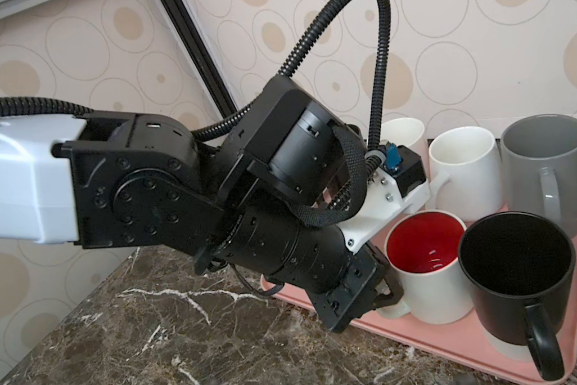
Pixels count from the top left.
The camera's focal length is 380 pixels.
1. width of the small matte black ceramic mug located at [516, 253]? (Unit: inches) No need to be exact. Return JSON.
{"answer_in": 3}
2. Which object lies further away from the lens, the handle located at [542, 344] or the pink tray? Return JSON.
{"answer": "pink tray"}
